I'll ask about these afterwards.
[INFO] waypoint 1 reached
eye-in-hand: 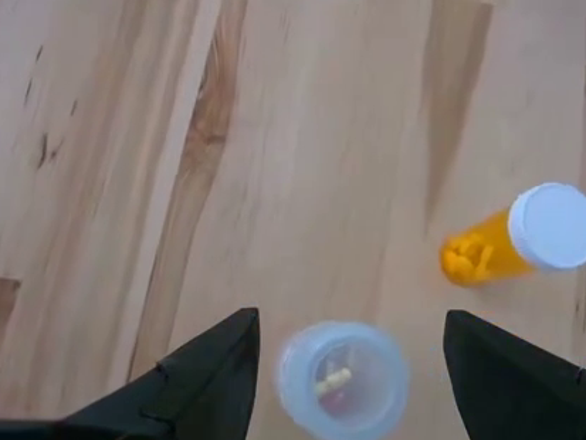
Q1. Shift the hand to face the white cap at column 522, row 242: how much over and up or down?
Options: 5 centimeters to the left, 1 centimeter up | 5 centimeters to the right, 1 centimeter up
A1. 5 centimeters to the right, 1 centimeter up

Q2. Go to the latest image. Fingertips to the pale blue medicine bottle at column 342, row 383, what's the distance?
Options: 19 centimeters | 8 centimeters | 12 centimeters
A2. 8 centimeters

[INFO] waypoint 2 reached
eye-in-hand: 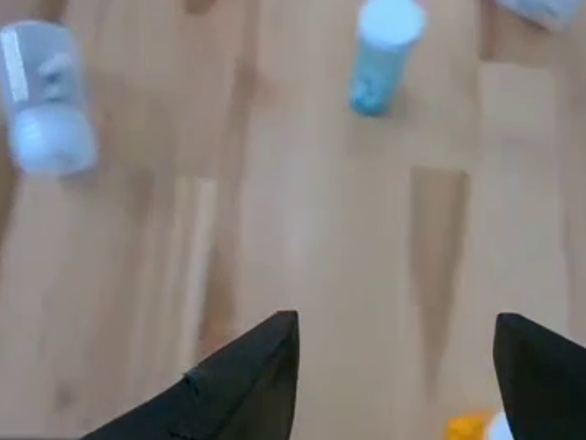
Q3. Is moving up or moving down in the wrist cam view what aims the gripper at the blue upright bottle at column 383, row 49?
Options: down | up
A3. up

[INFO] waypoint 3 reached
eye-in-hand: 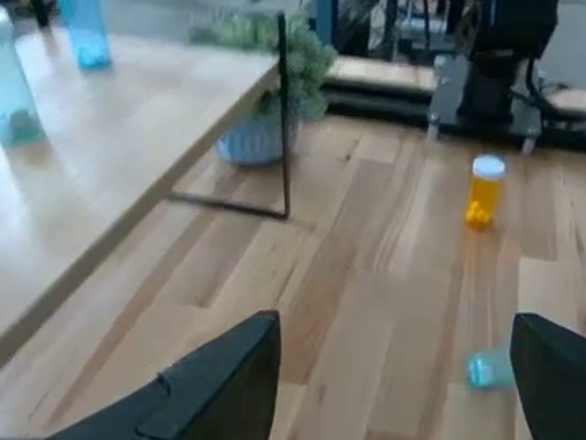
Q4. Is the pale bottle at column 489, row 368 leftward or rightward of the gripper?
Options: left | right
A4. right

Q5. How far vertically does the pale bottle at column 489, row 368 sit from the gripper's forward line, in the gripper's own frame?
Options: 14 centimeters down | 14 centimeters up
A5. 14 centimeters down

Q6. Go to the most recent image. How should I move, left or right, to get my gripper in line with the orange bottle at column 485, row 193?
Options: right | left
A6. right

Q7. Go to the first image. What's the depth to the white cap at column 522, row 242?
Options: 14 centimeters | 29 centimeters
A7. 14 centimeters

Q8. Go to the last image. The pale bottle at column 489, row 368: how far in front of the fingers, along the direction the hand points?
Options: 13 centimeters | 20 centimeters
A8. 20 centimeters

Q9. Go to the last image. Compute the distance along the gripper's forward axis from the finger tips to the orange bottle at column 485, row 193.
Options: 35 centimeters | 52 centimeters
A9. 35 centimeters

